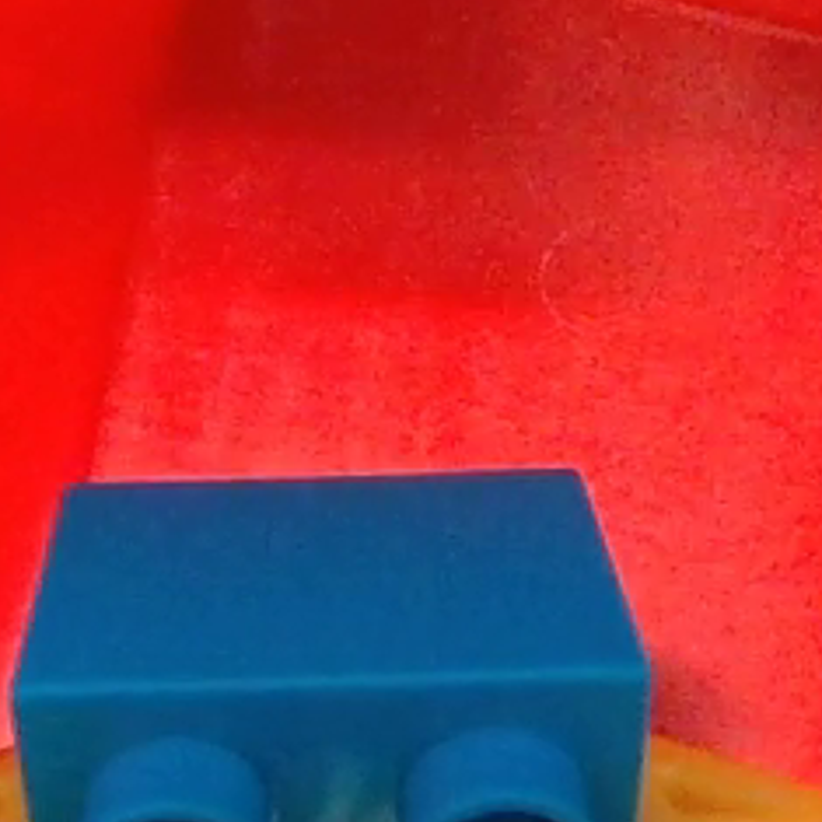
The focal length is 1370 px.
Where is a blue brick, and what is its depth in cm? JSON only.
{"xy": [334, 715], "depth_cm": 6.9}
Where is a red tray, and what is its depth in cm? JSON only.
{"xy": [295, 22], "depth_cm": 14.0}
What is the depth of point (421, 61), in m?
0.140
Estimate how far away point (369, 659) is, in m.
0.069
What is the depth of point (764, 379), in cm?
14.4
